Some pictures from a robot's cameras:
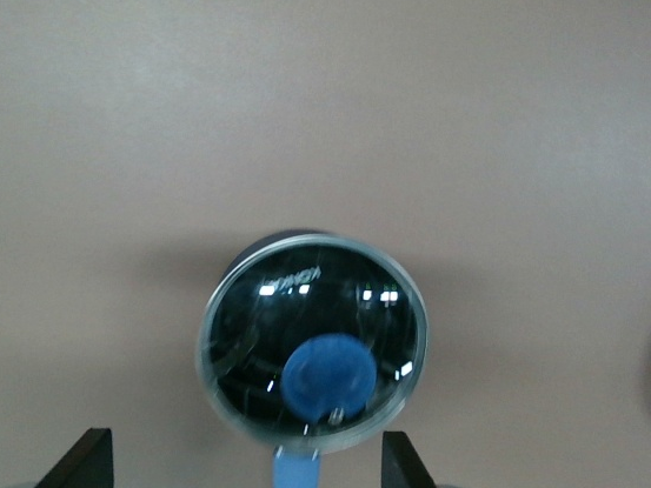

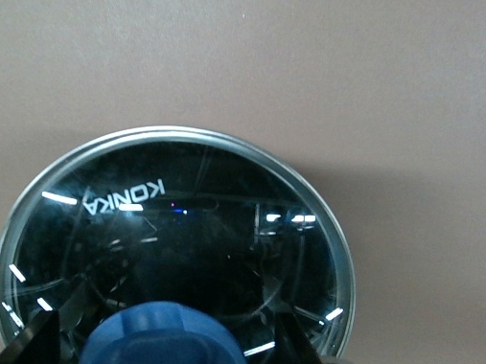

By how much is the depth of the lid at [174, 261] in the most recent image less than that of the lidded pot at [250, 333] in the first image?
15.3 centimeters.

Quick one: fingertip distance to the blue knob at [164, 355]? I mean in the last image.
2.8 centimeters.

